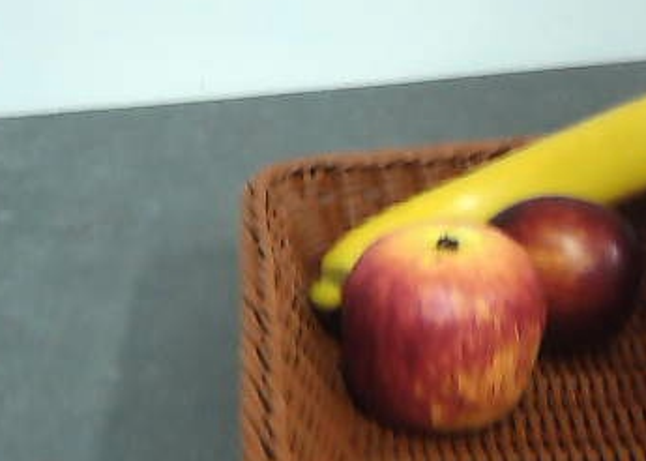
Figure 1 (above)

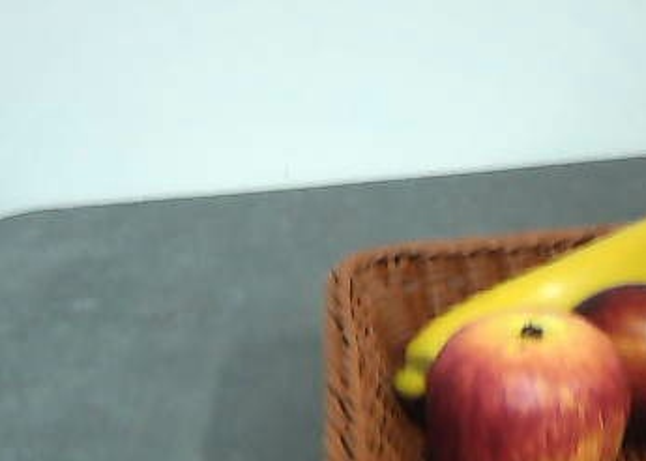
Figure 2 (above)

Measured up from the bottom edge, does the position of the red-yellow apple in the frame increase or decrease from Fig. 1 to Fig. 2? Decrease
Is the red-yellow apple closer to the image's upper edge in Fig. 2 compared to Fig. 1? No
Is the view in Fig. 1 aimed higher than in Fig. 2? No
